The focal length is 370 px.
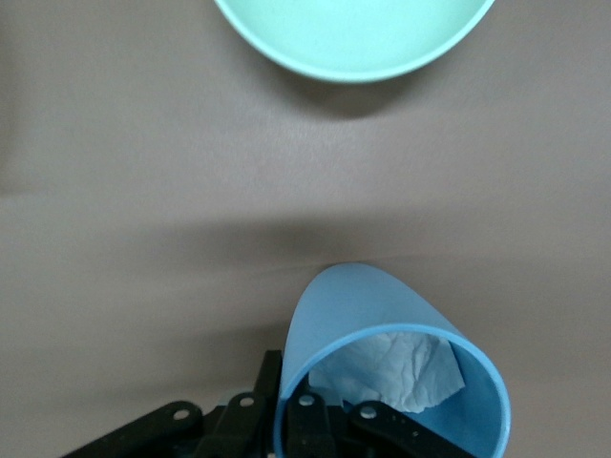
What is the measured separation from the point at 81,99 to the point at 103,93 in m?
0.013

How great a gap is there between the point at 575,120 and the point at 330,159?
0.468 ft

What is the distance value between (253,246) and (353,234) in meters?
0.059

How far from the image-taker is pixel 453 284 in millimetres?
224

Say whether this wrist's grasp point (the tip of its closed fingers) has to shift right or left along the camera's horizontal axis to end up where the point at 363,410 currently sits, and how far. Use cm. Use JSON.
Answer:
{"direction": "right", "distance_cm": 2.7}

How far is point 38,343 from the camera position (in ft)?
0.733

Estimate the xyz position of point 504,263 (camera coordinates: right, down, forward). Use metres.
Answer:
(0.119, 0.019, 0.223)

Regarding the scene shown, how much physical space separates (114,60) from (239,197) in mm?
100

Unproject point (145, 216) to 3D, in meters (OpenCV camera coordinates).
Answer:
(-0.094, -0.010, 0.214)

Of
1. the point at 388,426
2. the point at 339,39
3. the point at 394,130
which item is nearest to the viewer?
the point at 388,426

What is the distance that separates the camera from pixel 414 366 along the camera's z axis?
16.8 centimetres

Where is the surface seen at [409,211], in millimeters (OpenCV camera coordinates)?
(59, -13, 217)

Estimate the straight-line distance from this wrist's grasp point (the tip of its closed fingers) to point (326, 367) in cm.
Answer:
2.5

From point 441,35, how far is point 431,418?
16.7cm

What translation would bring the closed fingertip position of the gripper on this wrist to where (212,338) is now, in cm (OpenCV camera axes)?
(-4.8, 0.2, 6.1)

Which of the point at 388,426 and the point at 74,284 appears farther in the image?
the point at 74,284

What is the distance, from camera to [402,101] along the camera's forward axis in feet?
0.681

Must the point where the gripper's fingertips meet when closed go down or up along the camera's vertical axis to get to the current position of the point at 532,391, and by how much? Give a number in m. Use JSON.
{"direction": "down", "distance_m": 0.040}

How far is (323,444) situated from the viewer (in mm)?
90

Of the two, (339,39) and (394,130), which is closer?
(339,39)

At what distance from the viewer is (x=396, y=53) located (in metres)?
0.177

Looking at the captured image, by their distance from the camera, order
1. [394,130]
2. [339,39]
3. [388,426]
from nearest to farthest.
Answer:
[388,426] < [339,39] < [394,130]

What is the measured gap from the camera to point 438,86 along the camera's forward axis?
20.7cm

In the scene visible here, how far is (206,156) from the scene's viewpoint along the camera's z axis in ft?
0.687

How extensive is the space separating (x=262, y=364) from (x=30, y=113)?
190 millimetres

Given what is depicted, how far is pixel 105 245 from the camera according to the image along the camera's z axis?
216 millimetres

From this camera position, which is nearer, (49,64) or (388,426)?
(388,426)
